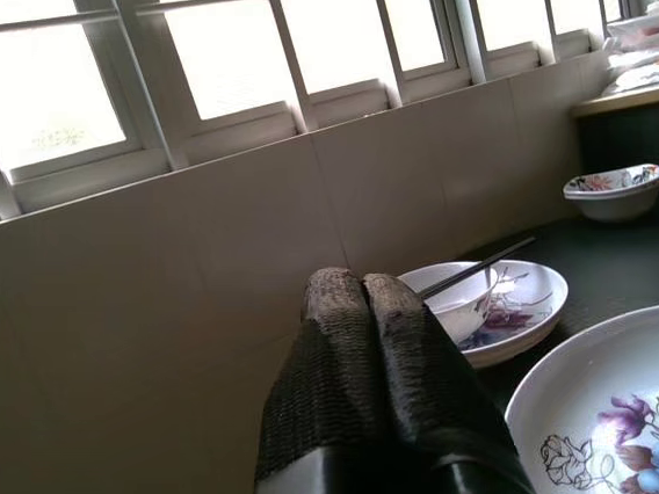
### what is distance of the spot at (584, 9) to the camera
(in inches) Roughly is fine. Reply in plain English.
The range from the camera to the spot at (584, 9) is 38 inches.

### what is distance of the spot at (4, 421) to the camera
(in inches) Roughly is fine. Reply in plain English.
The range from the camera to the spot at (4, 421) is 18 inches.

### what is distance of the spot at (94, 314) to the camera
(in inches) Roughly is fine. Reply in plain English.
The range from the camera to the spot at (94, 314) is 19 inches.

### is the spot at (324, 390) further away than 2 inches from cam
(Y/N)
Y

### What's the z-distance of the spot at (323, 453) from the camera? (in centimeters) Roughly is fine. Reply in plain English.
The spot at (323, 453) sits 6 centimeters from the camera.

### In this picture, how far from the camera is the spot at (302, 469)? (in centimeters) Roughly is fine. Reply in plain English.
The distance between the lens and the spot at (302, 469) is 6 centimeters.

